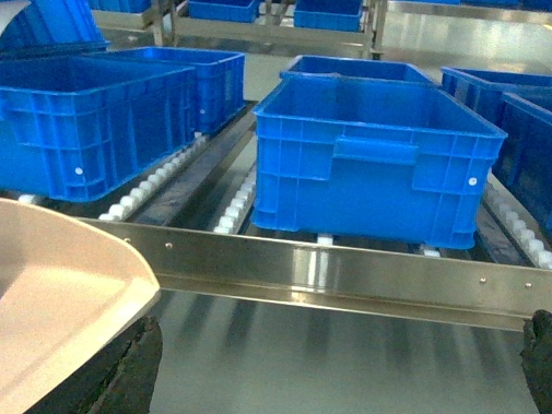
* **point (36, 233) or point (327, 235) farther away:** point (327, 235)
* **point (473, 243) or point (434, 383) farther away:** point (434, 383)
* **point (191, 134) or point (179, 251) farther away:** point (191, 134)
